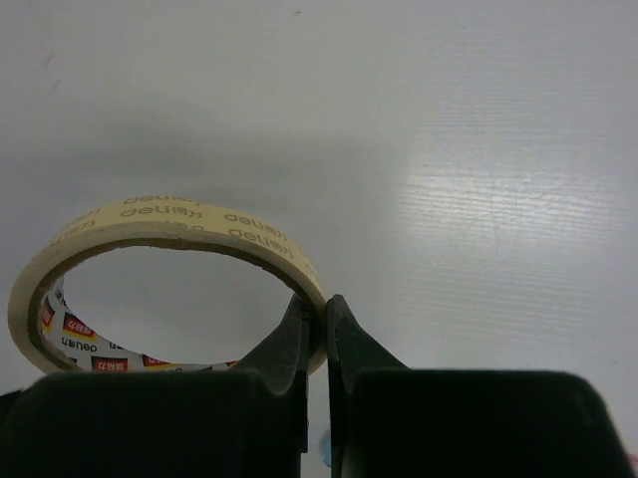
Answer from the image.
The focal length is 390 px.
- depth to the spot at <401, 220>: 254mm
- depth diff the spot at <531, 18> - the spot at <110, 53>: -36mm
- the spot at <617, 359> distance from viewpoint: 247mm
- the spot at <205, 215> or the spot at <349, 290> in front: The spot at <205, 215>
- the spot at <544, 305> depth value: 249mm
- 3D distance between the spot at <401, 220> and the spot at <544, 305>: 106mm
